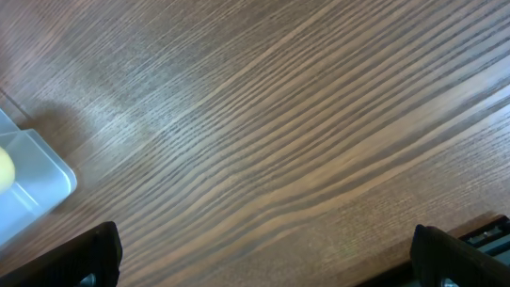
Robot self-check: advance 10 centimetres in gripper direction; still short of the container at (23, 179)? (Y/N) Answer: Y.
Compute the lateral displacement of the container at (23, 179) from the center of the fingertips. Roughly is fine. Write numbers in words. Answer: Left twenty-six centimetres.
